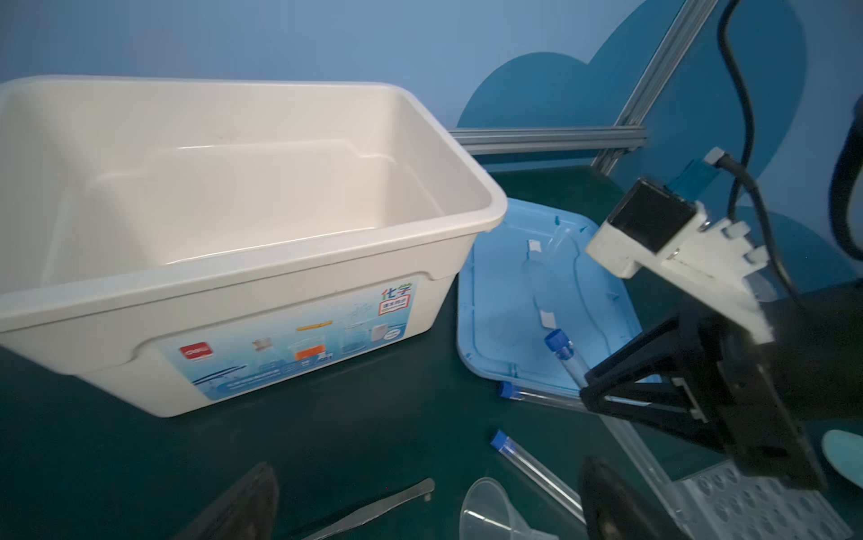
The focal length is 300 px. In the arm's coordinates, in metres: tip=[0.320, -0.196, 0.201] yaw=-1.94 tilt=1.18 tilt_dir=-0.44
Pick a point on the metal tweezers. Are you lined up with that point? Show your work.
Metal tweezers: pixel (373, 510)
Where the gripper would land if lowered vertically: (379, 538)
Error right in the image ≈ -0.006 m
Error up in the image ≈ 0.018 m
Image right, in the arm's axes = (cos(yaw), sin(yaw)) = (cos(-1.94), sin(-1.94)) = (-0.361, -0.933)
Image up, in the arm's axes = (-sin(yaw), cos(yaw)) = (0.933, -0.361)
Move = error right × image right + error up × image up = -0.006 × (-0.361, -0.933) + 0.018 × (0.933, -0.361) = (0.019, -0.001) m
New position = tip + move = (0.320, -0.196) + (0.019, -0.001) = (0.339, -0.197) m
Distance to move = √(0.019² + (-0.001)²) = 0.019 m
Lined up (within 0.02 m)? 0.019 < 0.02, so yes
